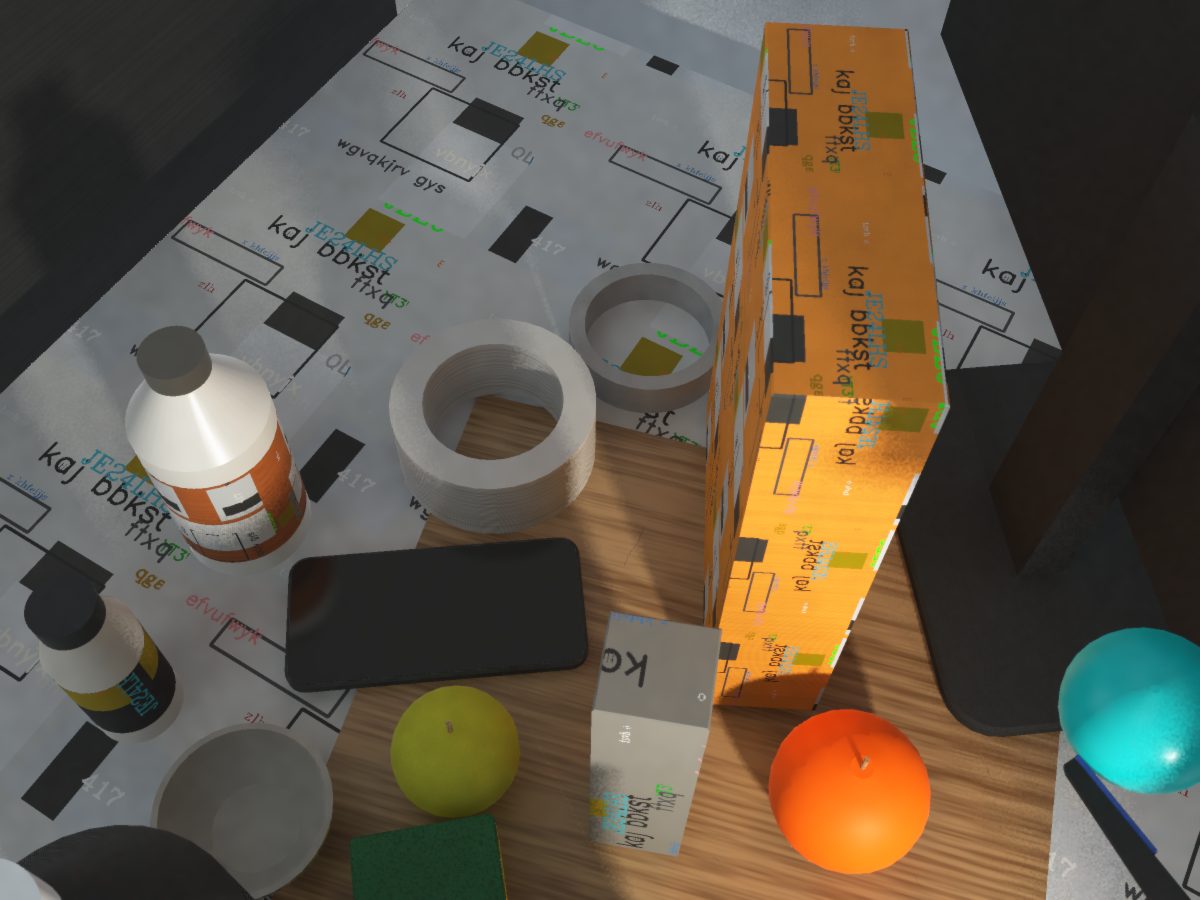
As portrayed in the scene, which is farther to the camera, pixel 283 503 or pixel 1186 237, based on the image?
pixel 283 503

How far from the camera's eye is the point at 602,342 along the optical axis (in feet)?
2.455

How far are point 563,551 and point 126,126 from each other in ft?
1.377

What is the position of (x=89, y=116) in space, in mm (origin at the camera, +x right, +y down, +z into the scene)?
(-320, -209, 774)

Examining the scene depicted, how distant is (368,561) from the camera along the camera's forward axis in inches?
25.77

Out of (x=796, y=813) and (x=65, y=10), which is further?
(x=65, y=10)

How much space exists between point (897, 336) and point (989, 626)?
0.283 meters

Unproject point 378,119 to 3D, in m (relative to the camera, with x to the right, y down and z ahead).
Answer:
(-0.153, -0.228, 0.849)

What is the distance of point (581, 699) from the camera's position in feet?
2.045

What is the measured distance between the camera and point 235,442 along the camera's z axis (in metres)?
0.574

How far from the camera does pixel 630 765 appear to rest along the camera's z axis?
482 millimetres

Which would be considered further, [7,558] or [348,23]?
[348,23]

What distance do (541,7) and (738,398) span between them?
63.0cm

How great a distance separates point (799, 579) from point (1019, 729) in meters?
0.187

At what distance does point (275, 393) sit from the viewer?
0.725 meters

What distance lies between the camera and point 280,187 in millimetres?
814

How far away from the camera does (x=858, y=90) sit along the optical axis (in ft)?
1.541
